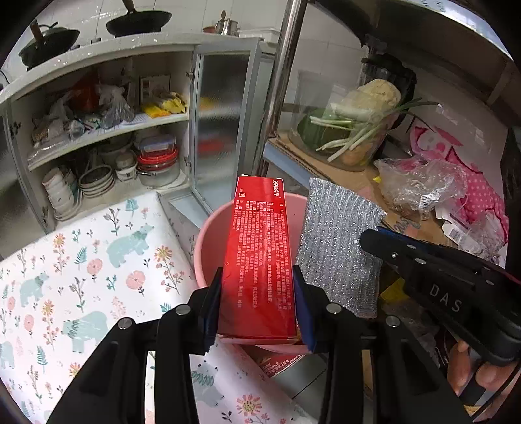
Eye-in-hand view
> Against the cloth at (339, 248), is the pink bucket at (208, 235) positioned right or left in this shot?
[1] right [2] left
2
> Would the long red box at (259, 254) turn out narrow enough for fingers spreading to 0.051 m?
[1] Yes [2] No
1
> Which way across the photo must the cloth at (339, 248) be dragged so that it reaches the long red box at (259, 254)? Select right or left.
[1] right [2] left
2
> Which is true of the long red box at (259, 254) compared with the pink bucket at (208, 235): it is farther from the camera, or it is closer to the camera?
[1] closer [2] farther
1
